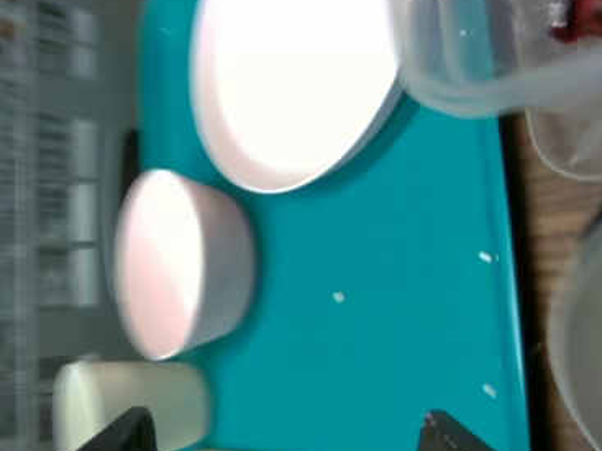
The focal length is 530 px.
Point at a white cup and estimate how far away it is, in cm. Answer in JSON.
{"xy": [100, 386], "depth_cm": 32.5}
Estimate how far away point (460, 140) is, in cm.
22.5
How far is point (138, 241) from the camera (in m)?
0.380
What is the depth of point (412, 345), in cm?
24.2
